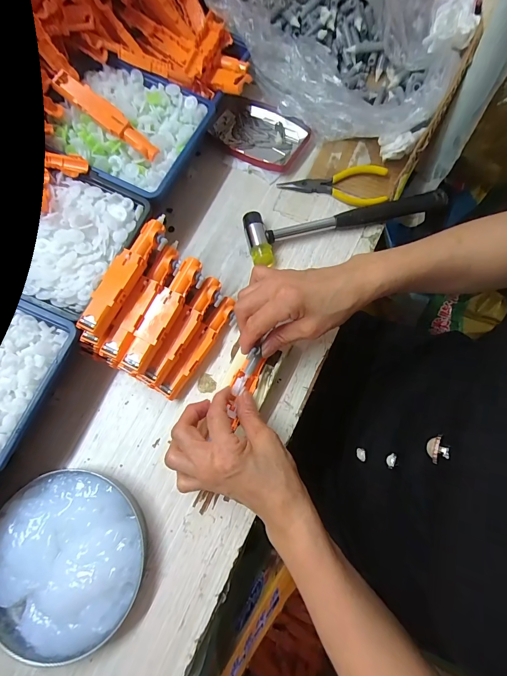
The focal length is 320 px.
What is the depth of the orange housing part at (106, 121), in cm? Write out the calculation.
Edges: (55, 75), (157, 155)
True size across the line of sight ≈ 13.6 cm
Apparent size = √((157 - 55)² + (155 - 75)²) = 130 px
Depth = focal length × true size / apparent size = 320 × 13.6 / 130 = 33.5 cm
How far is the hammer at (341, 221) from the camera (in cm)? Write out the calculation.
Edges: (243, 228), (446, 205)
True size across the line of sight ≈ 23.5 cm
Apparent size = √((446 - 243)² + (228 - 205)²) = 204 px
Depth = focal length × true size / apparent size = 320 × 23.5 / 204 = 36.9 cm
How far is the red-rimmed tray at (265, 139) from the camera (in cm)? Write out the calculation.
Edges: (216, 115), (300, 153)
True size across the line of sight ≈ 11.8 cm
Apparent size = √((300 - 216)² + (153 - 115)²) = 92 px
Depth = focal length × true size / apparent size = 320 × 11.8 / 92 = 41.0 cm
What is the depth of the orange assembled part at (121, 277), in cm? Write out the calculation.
Edges: (161, 217), (86, 332)
True size across the line of sight ≈ 12.7 cm
Apparent size = √((161 - 86)² + (332 - 217)²) = 137 px
Depth = focal length × true size / apparent size = 320 × 12.7 / 137 = 29.7 cm
